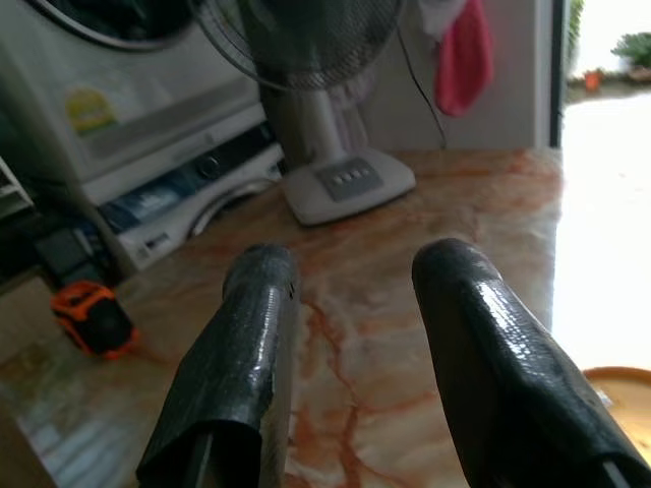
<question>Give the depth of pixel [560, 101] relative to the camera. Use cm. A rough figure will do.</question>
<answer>Approximately 95 cm.</answer>
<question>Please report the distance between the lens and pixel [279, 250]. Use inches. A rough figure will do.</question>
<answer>I'd say 4 in.</answer>
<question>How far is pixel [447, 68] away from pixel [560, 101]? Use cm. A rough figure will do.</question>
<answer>About 29 cm apart.</answer>
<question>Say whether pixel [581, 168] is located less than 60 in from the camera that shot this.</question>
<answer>yep</answer>
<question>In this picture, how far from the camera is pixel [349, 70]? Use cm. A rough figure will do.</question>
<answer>I'd estimate 70 cm.</answer>
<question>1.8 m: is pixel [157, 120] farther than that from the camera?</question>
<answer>nope</answer>
